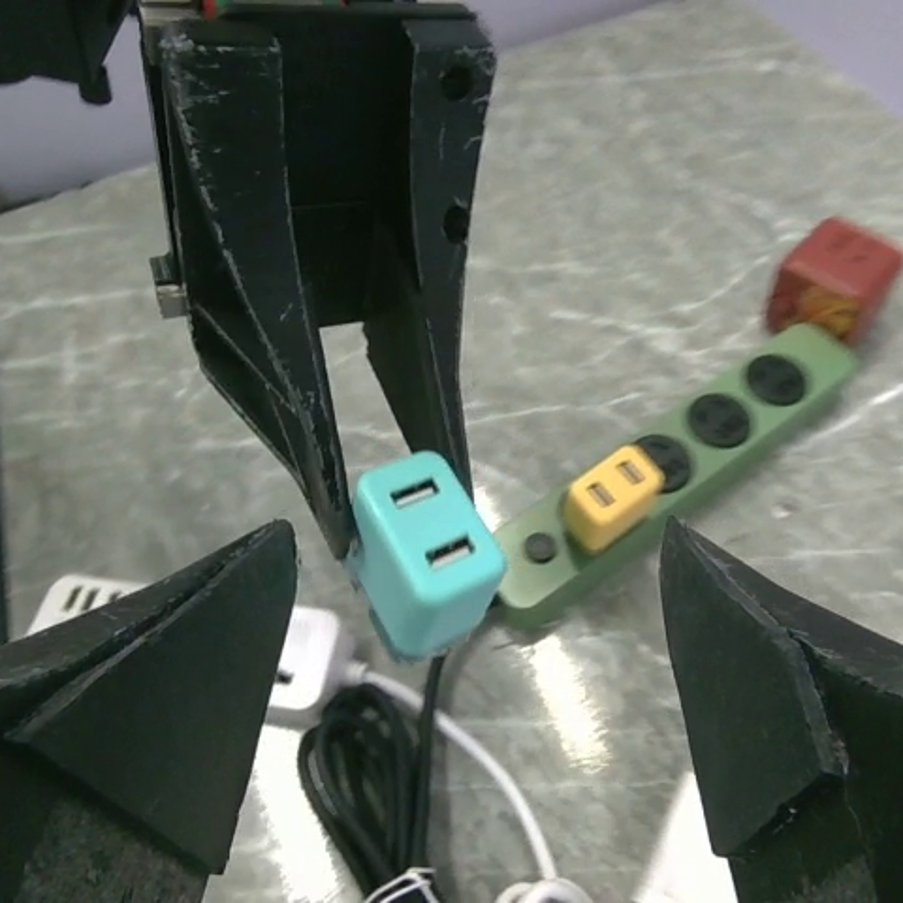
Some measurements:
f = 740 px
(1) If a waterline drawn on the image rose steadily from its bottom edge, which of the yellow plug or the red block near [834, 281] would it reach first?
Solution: the yellow plug
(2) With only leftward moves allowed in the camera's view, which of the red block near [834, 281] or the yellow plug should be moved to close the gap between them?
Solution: the red block
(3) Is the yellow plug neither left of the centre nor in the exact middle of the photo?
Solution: yes
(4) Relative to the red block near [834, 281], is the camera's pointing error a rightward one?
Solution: no
